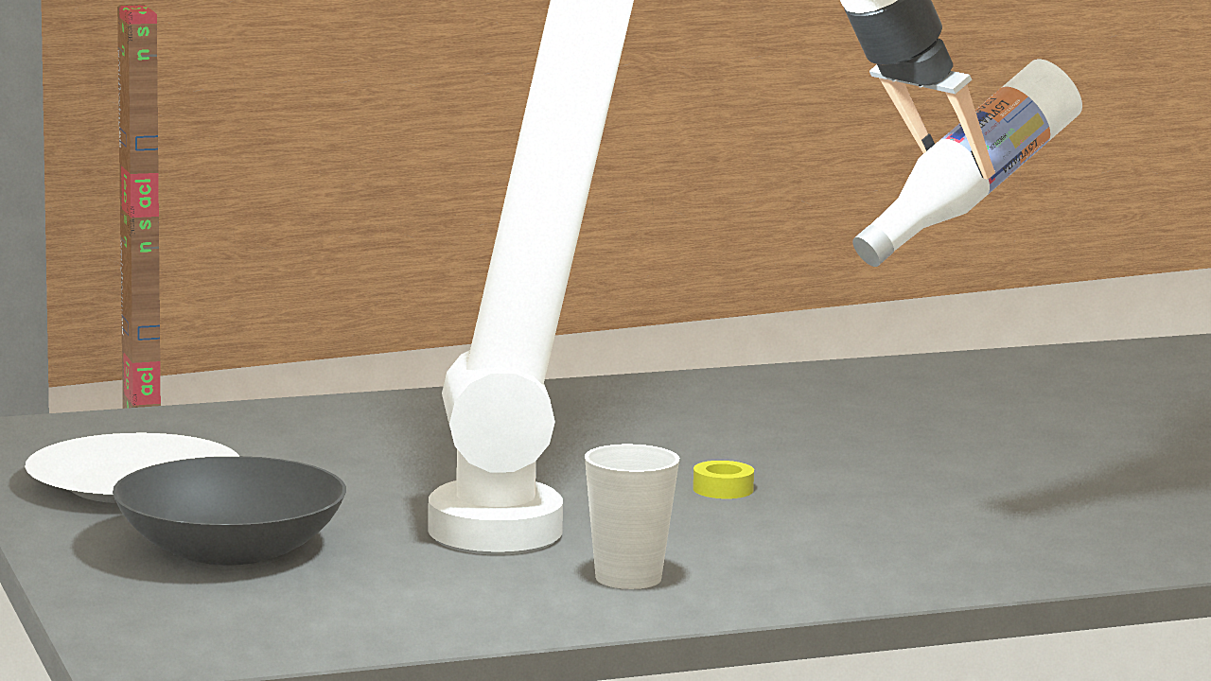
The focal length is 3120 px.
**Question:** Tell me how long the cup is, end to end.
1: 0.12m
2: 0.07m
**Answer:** 1: 0.12m

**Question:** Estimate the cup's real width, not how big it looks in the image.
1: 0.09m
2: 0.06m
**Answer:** 2: 0.06m

